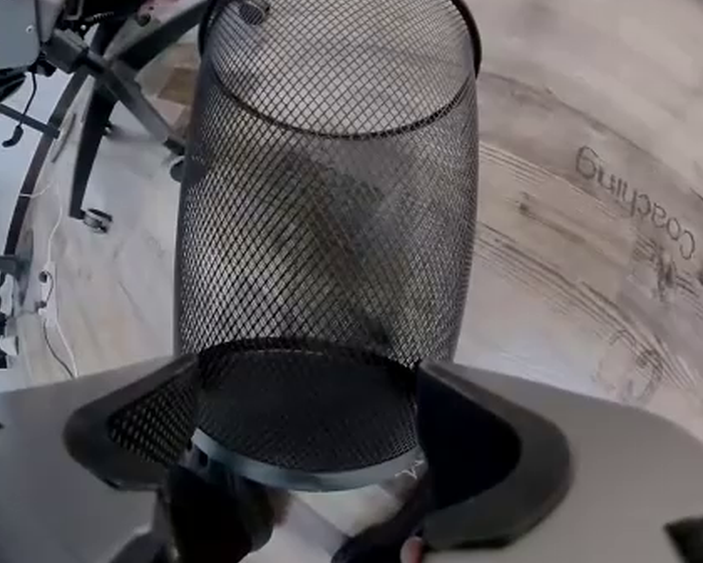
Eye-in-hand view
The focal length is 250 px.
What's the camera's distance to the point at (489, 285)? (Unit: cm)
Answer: about 25.5 centimeters
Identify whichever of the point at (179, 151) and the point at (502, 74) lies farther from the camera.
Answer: the point at (179, 151)
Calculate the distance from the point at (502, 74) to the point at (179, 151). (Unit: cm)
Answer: about 47.6 centimeters
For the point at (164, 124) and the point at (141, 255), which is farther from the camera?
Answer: the point at (141, 255)
